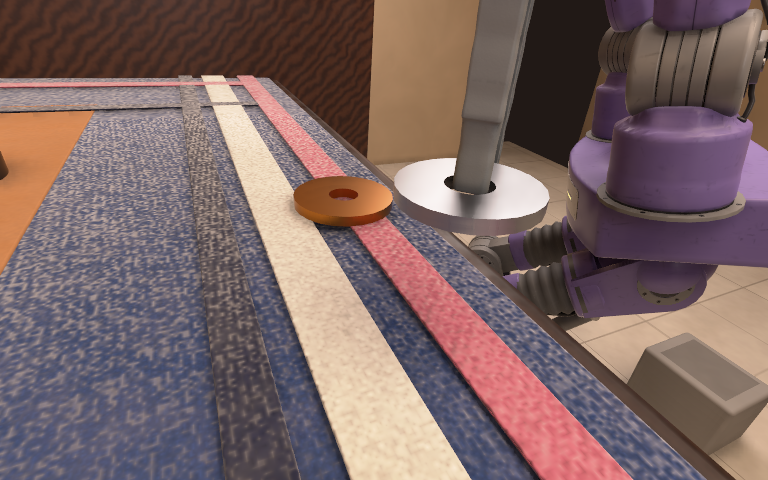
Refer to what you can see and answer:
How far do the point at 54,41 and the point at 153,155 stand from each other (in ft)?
3.069

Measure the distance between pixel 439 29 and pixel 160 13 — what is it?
1.660m

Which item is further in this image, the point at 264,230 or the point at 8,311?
the point at 264,230

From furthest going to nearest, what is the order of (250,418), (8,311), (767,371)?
(767,371) > (8,311) > (250,418)

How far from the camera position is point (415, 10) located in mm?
2283

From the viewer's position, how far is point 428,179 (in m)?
0.209

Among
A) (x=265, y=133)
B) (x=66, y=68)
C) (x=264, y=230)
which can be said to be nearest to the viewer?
(x=264, y=230)

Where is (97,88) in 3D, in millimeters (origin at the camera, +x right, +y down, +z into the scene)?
(-569, -301, 818)

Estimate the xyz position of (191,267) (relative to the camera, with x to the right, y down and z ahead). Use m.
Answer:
(-0.148, 0.021, 0.316)

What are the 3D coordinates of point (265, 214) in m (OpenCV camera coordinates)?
(-0.112, -0.024, 0.389)

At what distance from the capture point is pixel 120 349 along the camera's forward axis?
0.241m

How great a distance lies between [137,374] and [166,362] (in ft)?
0.049

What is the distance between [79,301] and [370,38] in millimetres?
1389

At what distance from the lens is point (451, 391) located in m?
0.231

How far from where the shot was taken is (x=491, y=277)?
0.346m

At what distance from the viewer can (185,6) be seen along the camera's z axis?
1.182 meters

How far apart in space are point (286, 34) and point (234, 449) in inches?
54.56

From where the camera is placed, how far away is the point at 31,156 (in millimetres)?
484

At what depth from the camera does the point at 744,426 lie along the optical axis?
3.314 ft

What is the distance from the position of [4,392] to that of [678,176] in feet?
2.067

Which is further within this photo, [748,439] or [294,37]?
[294,37]

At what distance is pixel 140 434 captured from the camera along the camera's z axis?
0.197 m

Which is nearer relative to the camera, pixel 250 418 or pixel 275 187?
pixel 250 418
